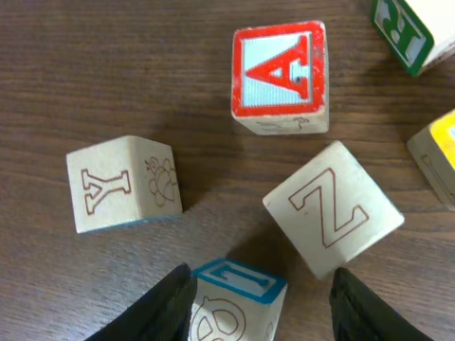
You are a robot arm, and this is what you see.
How wide is the block at column 334, row 212 from the gripper's point of view?
A. 2.9 cm
B. 5.8 cm
C. 11.3 cm
D. 1.5 cm

A.

From the camera, how far is the block at column 334, row 212?
A. 2.3 cm
B. 17.7 cm
C. 9.0 cm
D. 4.6 cm

C.

